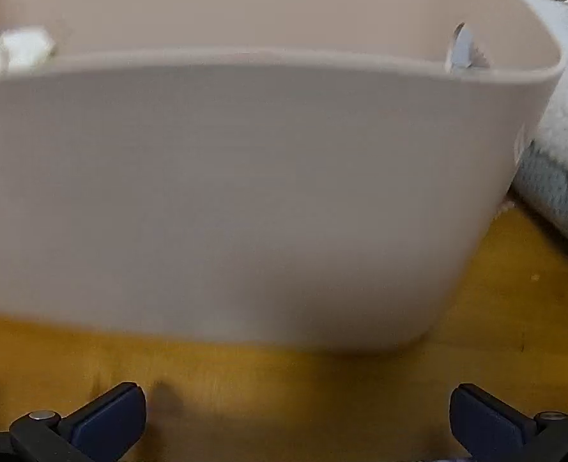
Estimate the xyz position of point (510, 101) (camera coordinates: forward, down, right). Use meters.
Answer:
(0.088, -0.028, 0.046)

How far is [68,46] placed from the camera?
27.4 cm

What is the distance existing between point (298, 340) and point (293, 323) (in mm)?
11

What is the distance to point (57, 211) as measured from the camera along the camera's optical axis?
0.394 ft

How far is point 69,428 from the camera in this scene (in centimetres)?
9.0

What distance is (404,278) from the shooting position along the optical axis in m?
0.135

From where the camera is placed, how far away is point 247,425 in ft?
0.505

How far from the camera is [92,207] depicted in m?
0.118

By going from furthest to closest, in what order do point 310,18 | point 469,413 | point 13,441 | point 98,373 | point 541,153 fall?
1. point 310,18
2. point 541,153
3. point 98,373
4. point 469,413
5. point 13,441

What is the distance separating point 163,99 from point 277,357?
0.113m

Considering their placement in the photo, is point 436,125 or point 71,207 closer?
point 436,125

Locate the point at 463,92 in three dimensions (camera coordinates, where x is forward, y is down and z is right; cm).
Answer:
(8.5, -2.7, 3.4)

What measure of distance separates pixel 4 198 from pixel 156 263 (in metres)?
0.049

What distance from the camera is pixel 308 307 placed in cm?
14.7

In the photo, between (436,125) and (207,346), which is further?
(207,346)

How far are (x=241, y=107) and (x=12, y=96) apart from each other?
51mm

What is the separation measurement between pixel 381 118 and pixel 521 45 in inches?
3.12

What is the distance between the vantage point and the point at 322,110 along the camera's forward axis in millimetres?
91

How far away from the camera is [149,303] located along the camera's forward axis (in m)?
0.152

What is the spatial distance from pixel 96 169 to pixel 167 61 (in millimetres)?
37

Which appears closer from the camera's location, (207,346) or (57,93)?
(57,93)

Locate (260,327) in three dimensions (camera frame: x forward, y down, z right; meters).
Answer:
(0.159, 0.032, -0.008)

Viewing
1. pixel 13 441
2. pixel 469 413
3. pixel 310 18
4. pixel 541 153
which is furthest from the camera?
pixel 310 18
